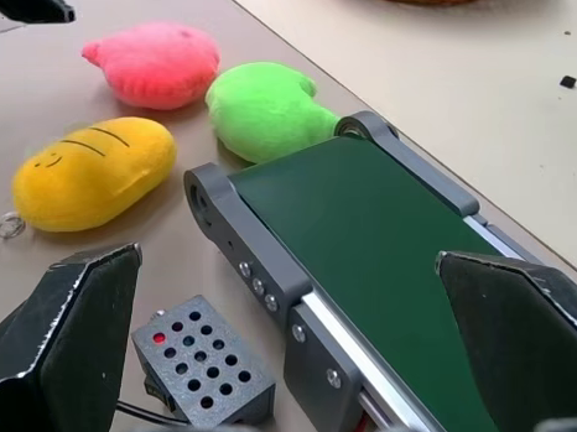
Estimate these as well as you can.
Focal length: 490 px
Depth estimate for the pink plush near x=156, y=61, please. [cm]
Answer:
around 36.4 cm
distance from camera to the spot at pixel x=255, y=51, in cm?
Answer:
around 48.9 cm
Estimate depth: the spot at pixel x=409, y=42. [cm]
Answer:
around 53.4 cm
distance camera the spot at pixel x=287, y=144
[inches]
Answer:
around 12.9 in
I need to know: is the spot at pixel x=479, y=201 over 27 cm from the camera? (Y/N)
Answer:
Y
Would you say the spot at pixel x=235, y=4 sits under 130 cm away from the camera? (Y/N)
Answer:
Y
